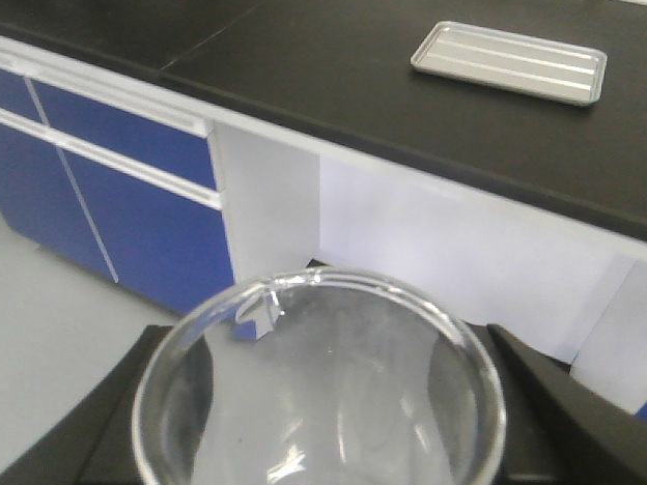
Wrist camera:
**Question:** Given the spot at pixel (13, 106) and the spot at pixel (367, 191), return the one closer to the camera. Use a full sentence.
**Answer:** In the comparison between the spot at pixel (13, 106) and the spot at pixel (367, 191), the closer to the camera is the spot at pixel (13, 106).

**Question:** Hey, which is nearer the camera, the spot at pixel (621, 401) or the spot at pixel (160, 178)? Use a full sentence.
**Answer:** Between the spot at pixel (621, 401) and the spot at pixel (160, 178), the one closer to the camera is the spot at pixel (621, 401).

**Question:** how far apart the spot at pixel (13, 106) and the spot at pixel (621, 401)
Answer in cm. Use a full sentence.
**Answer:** In the real scene, the spot at pixel (13, 106) and the spot at pixel (621, 401) are separated by 115.0 cm, point to point.

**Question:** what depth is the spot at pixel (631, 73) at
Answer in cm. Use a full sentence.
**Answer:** From where the picture was taken, the spot at pixel (631, 73) is about 67.9 cm away.

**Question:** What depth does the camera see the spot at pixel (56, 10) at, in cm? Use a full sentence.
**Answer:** The spot at pixel (56, 10) has a depth from the camera of 81.8 cm.

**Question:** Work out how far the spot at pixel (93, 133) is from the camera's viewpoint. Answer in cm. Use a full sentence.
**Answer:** In this image, the depth of the spot at pixel (93, 133) is roughly 89.5 cm.

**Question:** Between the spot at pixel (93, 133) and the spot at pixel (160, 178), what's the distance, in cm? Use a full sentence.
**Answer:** The vector from the spot at pixel (93, 133) to the spot at pixel (160, 178) has a length of 14.3 cm.

